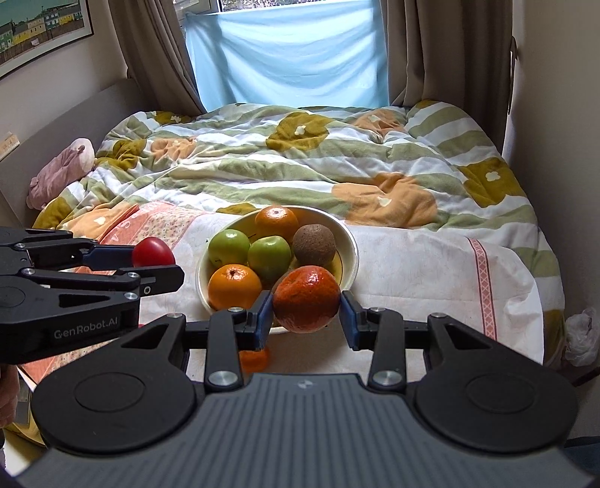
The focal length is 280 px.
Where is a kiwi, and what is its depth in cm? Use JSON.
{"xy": [313, 244], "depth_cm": 33.1}
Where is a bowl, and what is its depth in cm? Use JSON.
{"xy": [348, 268], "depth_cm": 32.3}
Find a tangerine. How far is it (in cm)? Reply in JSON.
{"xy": [234, 285], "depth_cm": 28.6}
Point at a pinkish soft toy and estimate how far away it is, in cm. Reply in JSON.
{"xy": [74, 163], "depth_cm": 88.2}
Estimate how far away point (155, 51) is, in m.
1.223
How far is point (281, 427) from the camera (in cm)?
4.3
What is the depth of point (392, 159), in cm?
82.1
